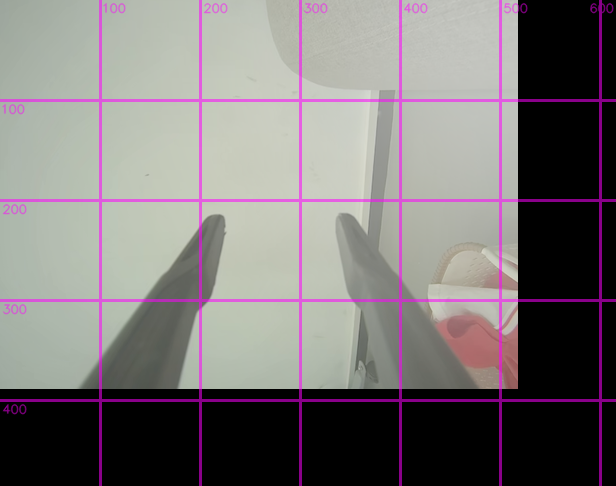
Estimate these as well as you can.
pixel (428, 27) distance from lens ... 15.9 cm
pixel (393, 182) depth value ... 69.9 cm
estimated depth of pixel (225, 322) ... 83.0 cm
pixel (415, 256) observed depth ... 64.2 cm
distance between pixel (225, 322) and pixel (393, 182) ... 63.9 cm
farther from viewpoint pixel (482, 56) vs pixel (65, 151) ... pixel (65, 151)
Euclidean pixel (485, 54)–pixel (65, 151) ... 69.6 cm
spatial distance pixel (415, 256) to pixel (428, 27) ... 61.8 cm
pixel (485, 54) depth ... 14.8 cm
